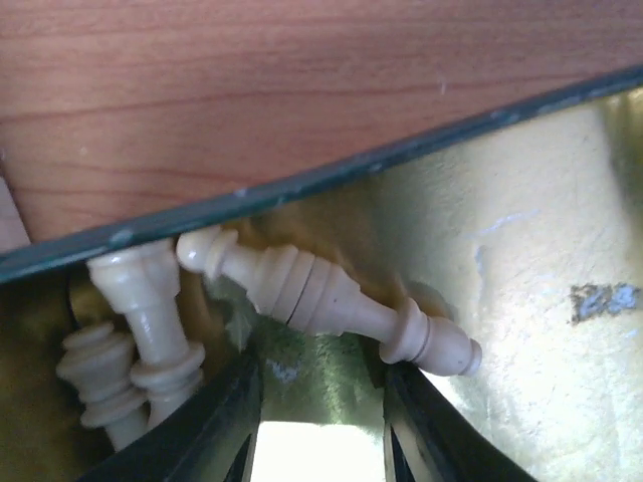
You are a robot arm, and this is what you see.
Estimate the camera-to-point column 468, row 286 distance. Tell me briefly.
92 mm.
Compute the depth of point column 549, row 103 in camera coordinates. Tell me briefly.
I'd say 88 mm.
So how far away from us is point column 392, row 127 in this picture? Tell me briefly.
Around 89 mm.
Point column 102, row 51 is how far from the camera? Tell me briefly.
89 mm from the camera.
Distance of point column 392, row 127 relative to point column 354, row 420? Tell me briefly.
Best guess: 71 mm.
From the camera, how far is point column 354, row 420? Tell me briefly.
Roughly 97 mm.
